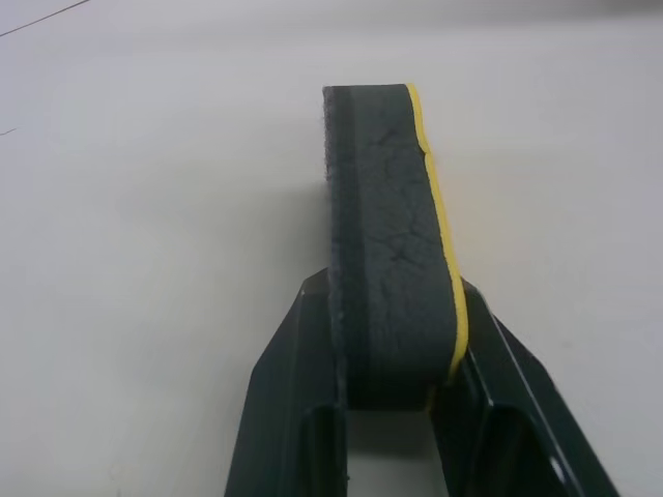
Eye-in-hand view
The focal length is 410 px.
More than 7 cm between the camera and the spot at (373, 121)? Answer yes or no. yes
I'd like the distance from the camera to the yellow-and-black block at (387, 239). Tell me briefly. 7.2 cm, roughly.
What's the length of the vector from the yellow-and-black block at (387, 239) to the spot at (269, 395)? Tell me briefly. Close to 3.2 cm.
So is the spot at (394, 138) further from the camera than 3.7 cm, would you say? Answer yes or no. yes
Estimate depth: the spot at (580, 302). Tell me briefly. Approximately 10.1 cm.
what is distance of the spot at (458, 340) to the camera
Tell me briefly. Somewhere near 6.2 cm.
